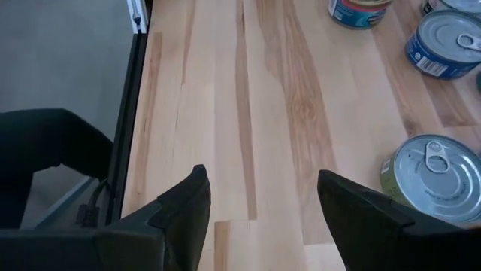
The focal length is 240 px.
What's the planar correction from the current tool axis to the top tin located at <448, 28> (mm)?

right 241, then up 75

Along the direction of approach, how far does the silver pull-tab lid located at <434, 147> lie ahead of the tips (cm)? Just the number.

12.4

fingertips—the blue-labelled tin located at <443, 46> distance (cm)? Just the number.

31.6

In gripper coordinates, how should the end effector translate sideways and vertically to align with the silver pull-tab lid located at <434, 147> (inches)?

right 7.0, then down 1.5

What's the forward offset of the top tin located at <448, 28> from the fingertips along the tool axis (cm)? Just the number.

23.0

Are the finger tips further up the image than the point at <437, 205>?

yes

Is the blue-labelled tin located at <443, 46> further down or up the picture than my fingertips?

up

